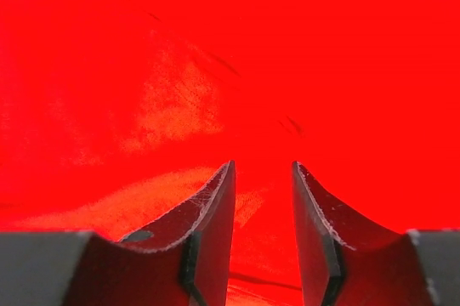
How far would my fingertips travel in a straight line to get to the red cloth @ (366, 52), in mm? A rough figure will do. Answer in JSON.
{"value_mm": 86}

